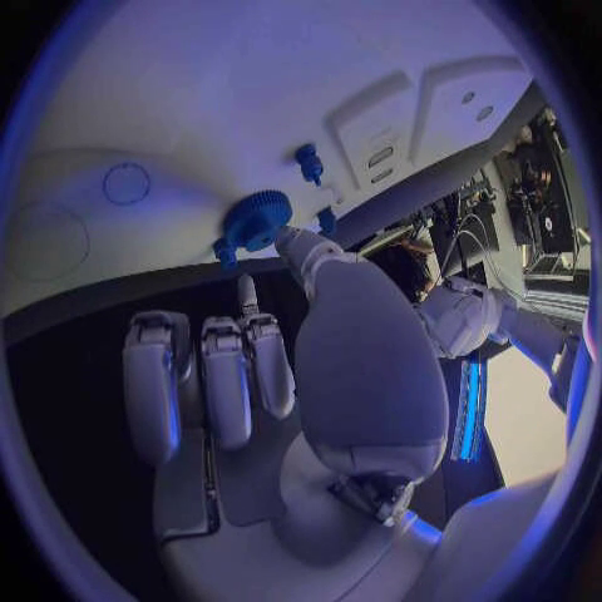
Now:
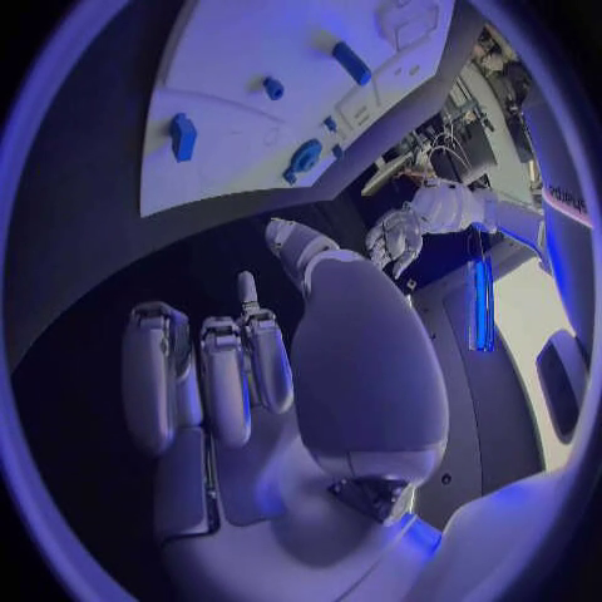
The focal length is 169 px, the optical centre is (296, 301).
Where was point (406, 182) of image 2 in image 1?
[403, 254]
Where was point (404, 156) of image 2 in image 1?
[404, 227]
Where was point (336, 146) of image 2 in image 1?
[326, 210]
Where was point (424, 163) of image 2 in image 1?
[425, 239]
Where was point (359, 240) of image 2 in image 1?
hidden
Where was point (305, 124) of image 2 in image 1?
[235, 155]
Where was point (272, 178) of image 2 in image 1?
[193, 254]
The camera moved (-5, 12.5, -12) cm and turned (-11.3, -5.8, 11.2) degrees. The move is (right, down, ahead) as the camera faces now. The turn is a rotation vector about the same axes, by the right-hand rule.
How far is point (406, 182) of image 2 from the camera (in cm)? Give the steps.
Match in image 1: (403, 254)
Lens distortion: too large to triangulate
Depth ≈ 173.6 cm
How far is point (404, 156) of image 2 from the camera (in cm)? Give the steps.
Match in image 1: (404, 227)
Lens distortion: too large to triangulate
Depth ≈ 113.9 cm
